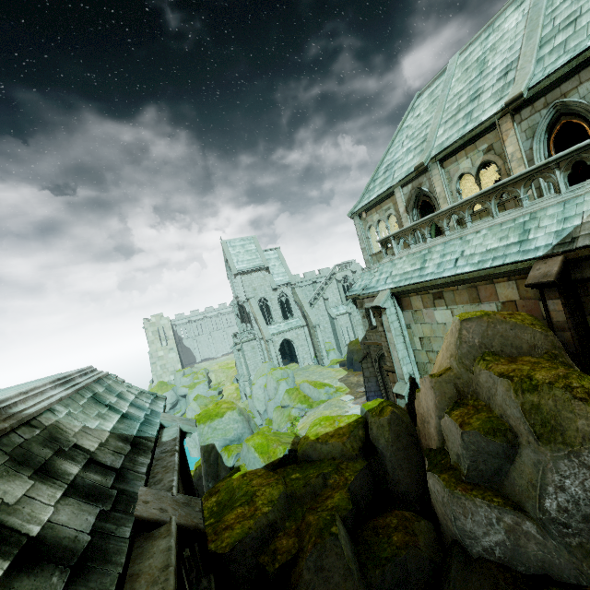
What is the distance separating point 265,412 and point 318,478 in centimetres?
2775

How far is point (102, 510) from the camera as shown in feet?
10.2

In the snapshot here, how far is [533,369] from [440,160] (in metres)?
11.0

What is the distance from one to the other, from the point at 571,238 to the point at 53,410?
11561 millimetres

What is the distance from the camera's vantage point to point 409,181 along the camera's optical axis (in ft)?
52.0

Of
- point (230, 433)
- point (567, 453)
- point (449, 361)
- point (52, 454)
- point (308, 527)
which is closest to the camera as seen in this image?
point (52, 454)

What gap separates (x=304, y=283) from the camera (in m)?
49.1

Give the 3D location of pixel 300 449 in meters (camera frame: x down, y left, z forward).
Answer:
(5.75, -0.19, 10.98)

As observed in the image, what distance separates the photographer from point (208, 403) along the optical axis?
141ft

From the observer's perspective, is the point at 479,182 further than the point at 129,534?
Yes

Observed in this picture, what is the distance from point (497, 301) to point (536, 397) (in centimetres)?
450

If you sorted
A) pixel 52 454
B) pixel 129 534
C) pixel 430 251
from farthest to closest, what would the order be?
pixel 430 251, pixel 52 454, pixel 129 534

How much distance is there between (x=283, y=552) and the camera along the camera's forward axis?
23.8 ft

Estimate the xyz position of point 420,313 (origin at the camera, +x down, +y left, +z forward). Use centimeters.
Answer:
(83, -556, 1302)

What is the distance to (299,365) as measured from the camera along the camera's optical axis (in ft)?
148

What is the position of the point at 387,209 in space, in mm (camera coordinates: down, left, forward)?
(-5185, -5633, 17938)

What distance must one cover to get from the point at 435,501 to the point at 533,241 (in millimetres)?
7699

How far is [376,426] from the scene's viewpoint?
1027 cm

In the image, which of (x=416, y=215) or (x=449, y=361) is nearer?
(x=449, y=361)

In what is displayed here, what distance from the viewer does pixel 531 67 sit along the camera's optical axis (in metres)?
10.4

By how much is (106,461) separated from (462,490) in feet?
24.1

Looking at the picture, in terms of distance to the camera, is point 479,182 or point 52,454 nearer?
point 52,454

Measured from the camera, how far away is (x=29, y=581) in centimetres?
207
